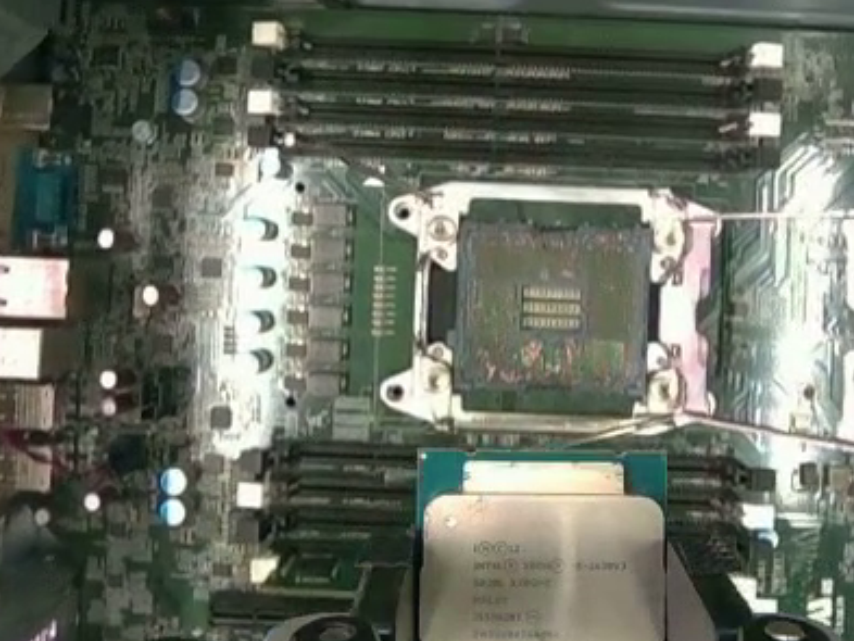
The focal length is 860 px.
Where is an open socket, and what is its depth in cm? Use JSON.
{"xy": [553, 307], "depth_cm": 26.5}
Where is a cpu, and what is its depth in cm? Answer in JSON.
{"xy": [542, 605], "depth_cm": 14.6}
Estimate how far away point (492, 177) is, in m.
0.268
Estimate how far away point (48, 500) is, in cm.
25.9
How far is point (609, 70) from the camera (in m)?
0.268
